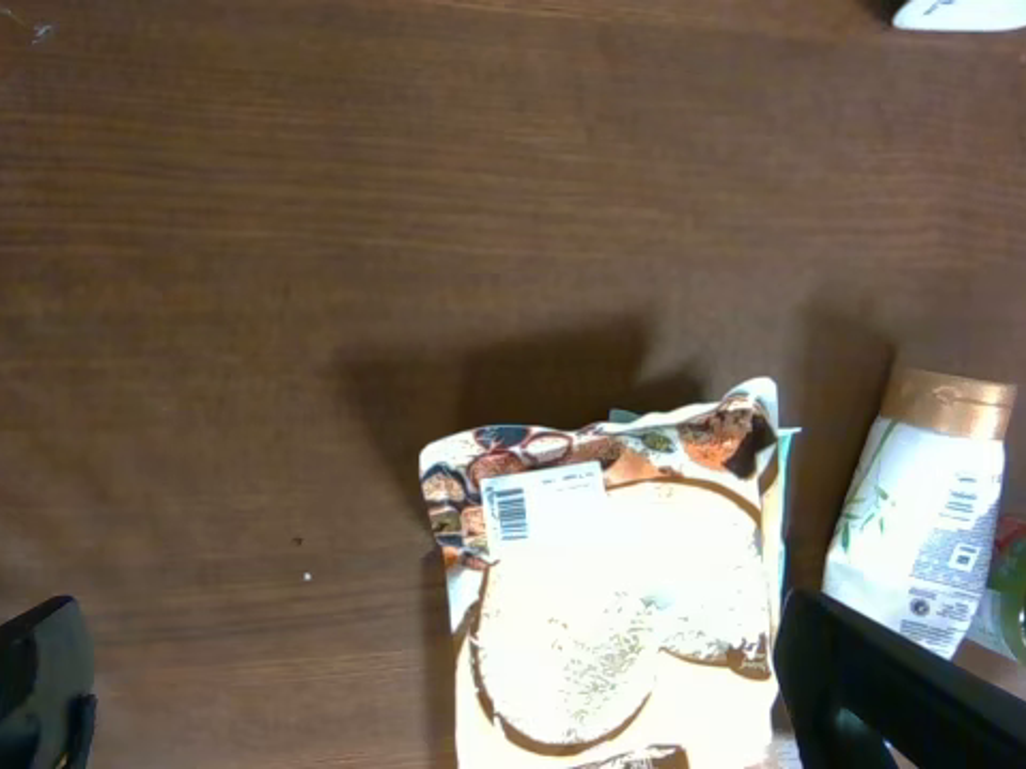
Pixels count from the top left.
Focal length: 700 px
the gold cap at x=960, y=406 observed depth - 0.303 meters
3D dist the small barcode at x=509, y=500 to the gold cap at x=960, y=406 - 0.207 meters
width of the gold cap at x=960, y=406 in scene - 0.025 meters
